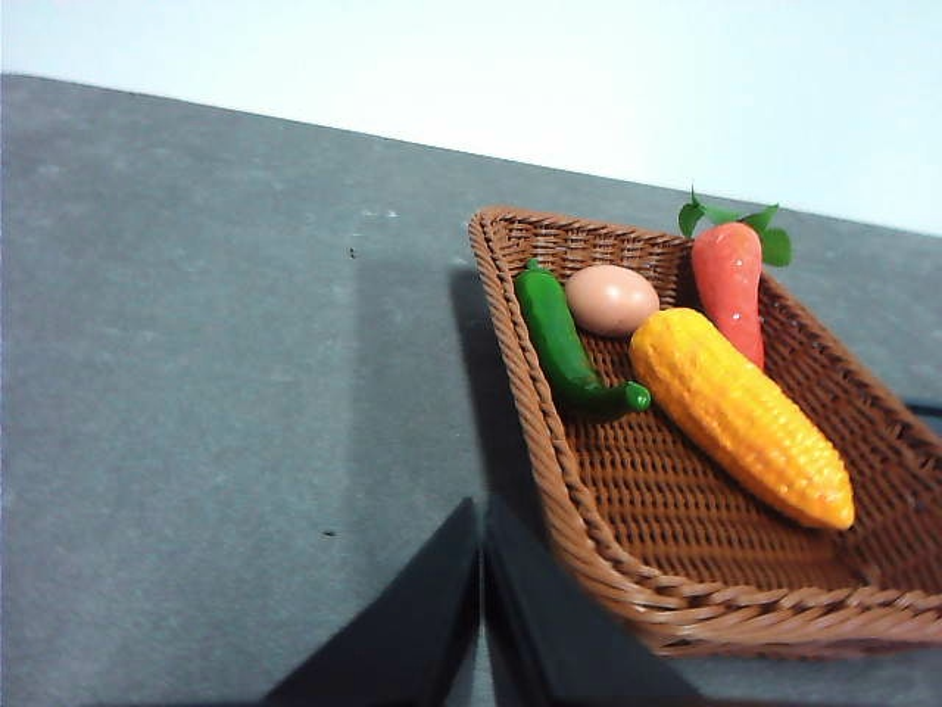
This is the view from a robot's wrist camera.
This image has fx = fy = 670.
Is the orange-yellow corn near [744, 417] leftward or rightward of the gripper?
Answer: Right.
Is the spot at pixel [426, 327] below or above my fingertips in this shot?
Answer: Above.
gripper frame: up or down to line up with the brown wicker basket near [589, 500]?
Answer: Down.
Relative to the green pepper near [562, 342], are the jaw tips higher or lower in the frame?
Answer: Lower.
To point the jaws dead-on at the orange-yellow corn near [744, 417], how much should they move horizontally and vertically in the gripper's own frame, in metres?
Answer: Right: 0.119 m / down: 0.063 m.
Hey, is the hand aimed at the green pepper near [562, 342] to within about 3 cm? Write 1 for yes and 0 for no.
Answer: 0
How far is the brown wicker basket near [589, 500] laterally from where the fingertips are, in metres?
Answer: Right: 0.033 m.
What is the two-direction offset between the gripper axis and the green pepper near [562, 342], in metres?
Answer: Right: 0.041 m / down: 0.046 m.
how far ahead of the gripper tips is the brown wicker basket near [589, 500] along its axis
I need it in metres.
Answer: 0.078 m.
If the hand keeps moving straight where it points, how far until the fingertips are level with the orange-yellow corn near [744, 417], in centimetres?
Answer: 17.2 cm.
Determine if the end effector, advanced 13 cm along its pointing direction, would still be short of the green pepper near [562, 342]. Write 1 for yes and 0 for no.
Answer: 1
